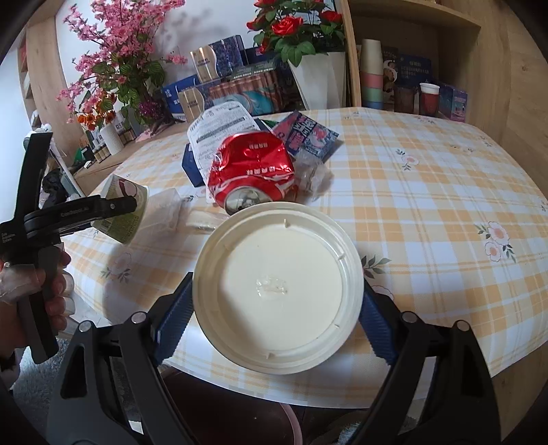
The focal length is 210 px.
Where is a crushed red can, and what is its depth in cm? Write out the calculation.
Pixel: (252, 167)
Edge pixels: (208, 182), (290, 158)
Apparent size = sqrt((290 - 208)**2 + (182 - 158)**2) = 85 px
True size ~ 9.9 cm
Depth = focal length * true size / apparent size = 210 * 9.9 / 85 = 24.5 cm
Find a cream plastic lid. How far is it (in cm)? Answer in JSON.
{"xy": [278, 280], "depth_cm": 11.0}
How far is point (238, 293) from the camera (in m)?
0.109
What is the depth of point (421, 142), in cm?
30.9
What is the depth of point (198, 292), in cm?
10.3
